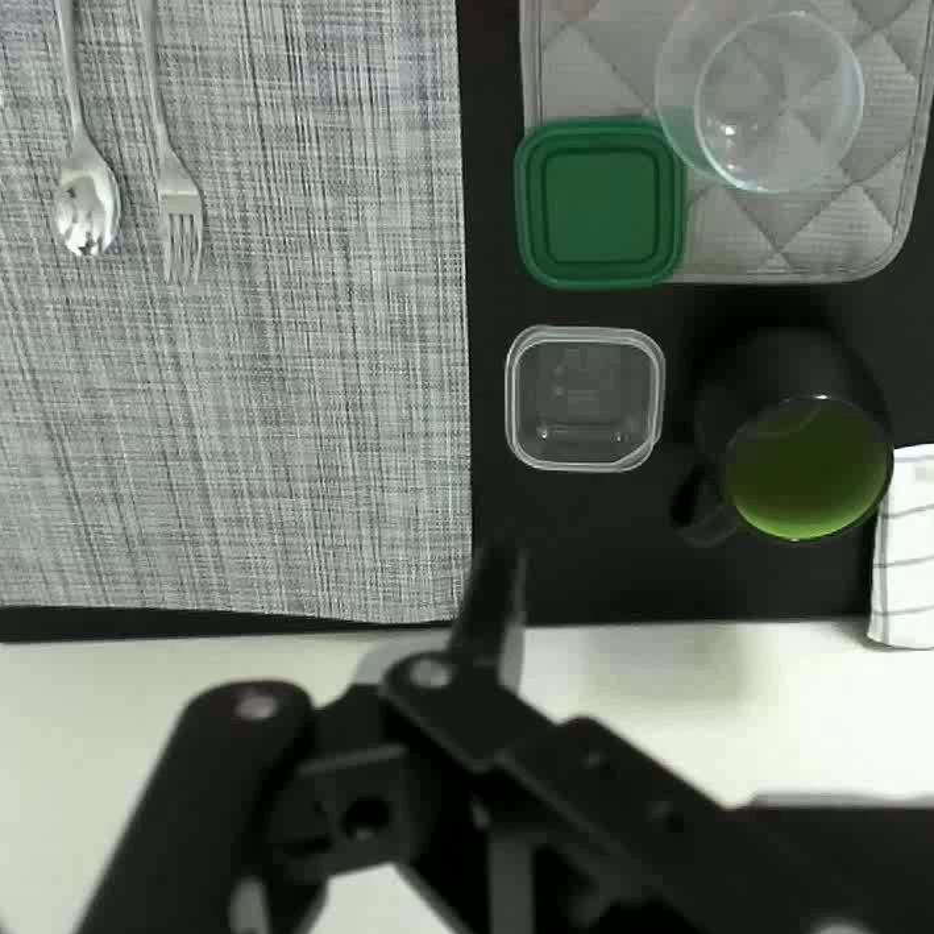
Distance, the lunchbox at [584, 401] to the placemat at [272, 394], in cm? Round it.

roughly 19cm

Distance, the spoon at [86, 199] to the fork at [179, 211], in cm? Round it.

roughly 5cm

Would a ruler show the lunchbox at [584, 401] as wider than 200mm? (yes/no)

no

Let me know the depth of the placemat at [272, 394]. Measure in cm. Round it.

roughly 58cm

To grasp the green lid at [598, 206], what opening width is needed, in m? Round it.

roughly 0.09m

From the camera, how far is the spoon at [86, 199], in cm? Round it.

roughly 52cm

